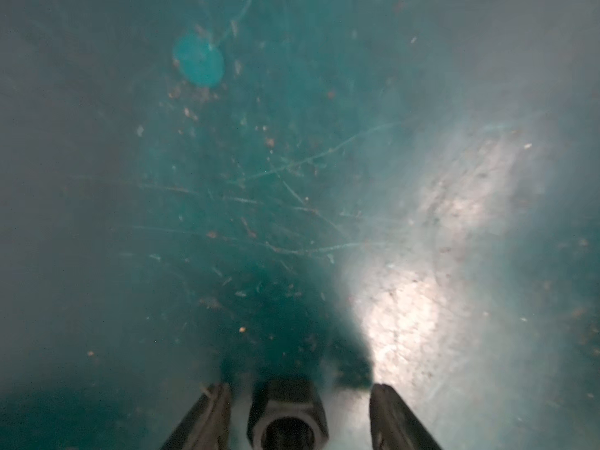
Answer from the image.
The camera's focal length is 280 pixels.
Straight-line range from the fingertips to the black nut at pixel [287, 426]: 0.9 centimeters.
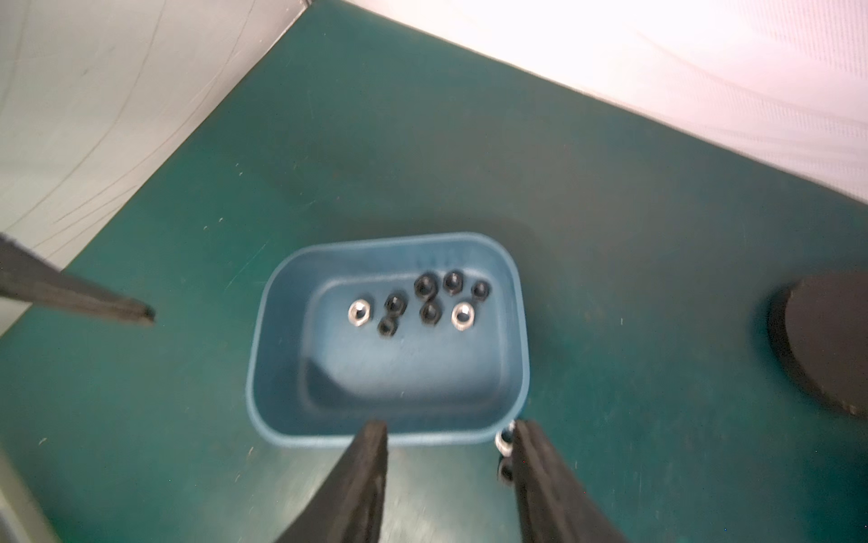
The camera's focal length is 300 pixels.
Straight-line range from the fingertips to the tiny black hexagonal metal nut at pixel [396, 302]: 25.7 centimeters.
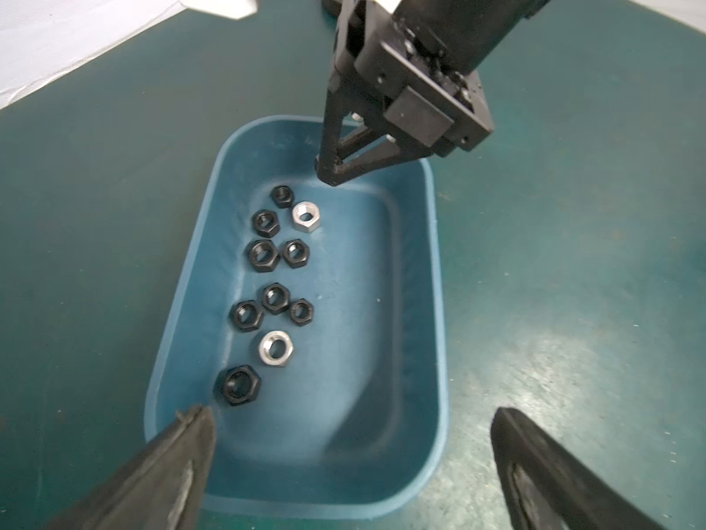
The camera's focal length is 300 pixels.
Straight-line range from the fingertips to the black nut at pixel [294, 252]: 17.9 centimeters.
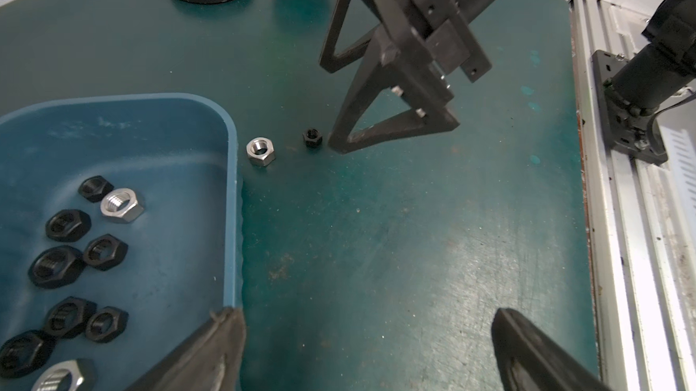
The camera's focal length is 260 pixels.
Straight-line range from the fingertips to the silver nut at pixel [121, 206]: 22.9 centimeters.
